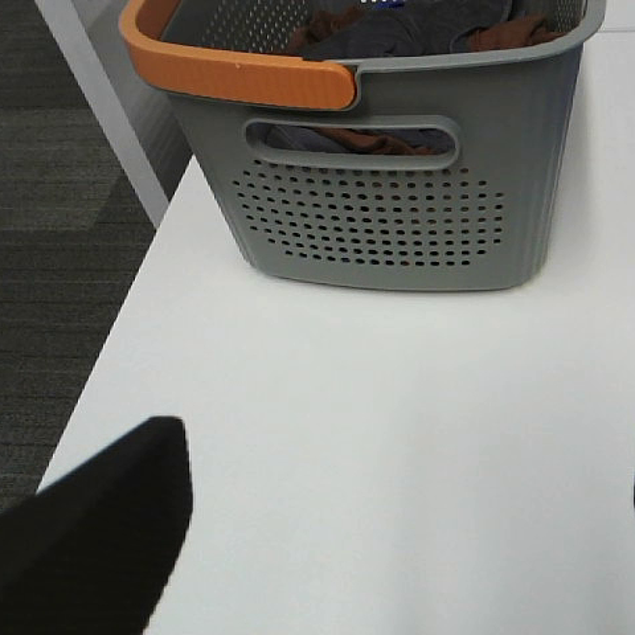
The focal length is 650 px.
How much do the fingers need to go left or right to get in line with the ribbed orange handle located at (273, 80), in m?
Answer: 0.068 meters left
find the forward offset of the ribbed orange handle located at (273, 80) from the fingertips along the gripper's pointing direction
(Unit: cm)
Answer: About 25.0 centimeters
